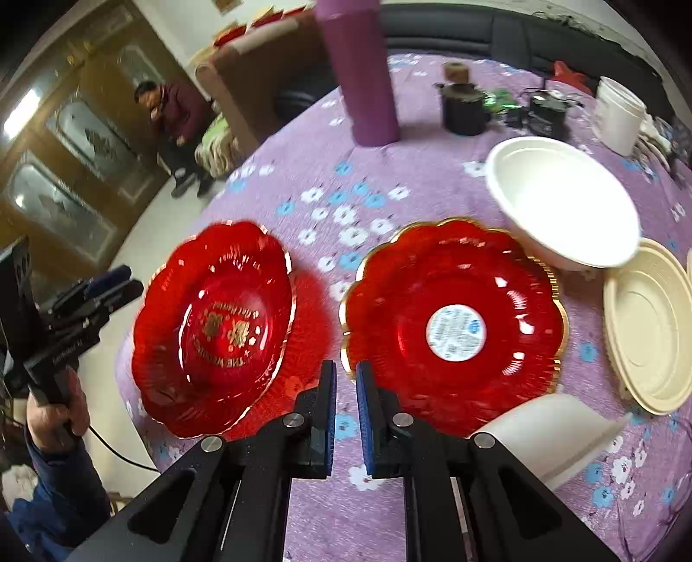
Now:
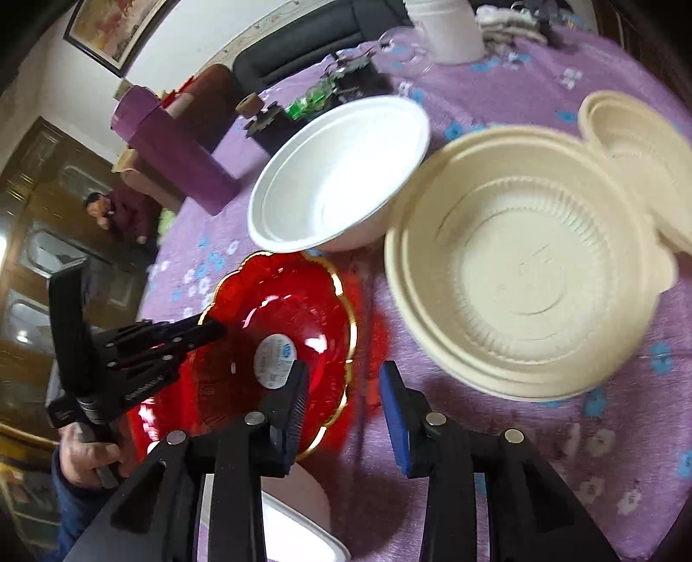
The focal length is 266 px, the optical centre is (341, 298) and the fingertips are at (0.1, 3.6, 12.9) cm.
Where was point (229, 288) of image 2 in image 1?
[421, 238]
